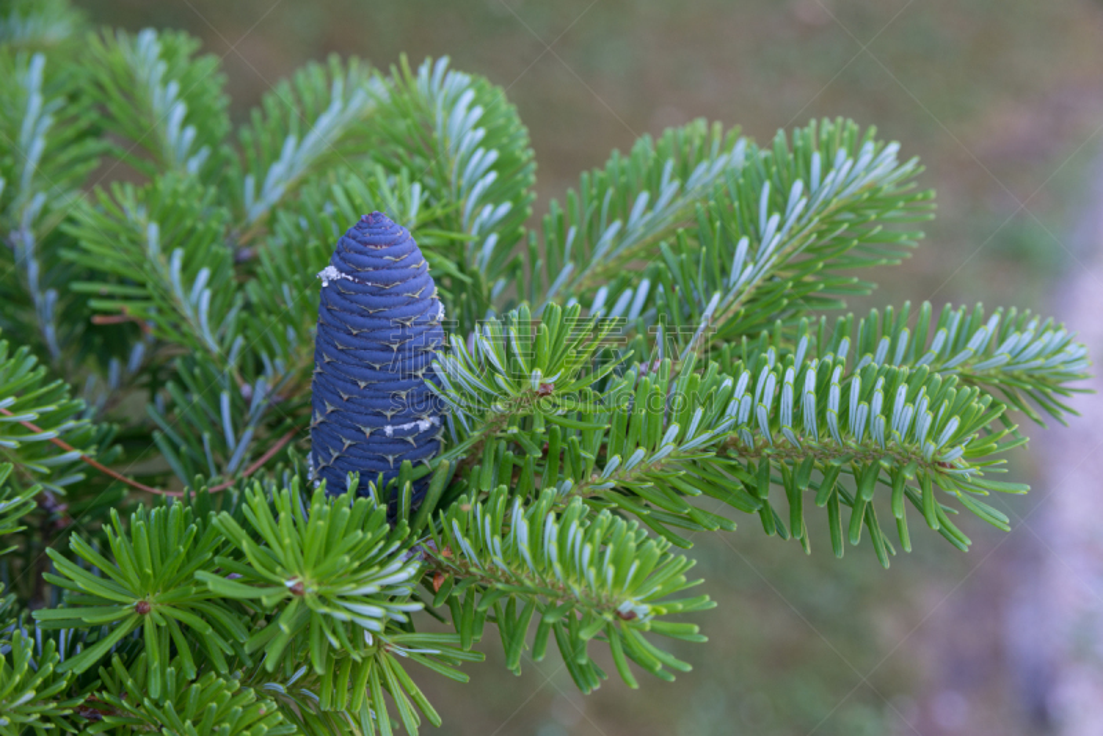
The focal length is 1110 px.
> The point at (298, 535) and the point at (634, 221): which one is nearer to the camera? Answer in a sentence.
The point at (298, 535) sits closer.
> Depth reading at the blue fir cone near (374, 359)? Tell me briefly.
21.9 cm, roughly.
> The point at (133, 252) closer than 10 cm to the lens? (yes/no)
No
> please estimate depth for the point at (175, 193)
Tell me briefly.
28.3 cm from the camera.
> What's the as-the-crow-flies distance from the blue fir cone near (374, 359) to the point at (634, 221)? Tell me briefly.
approx 9.3 cm
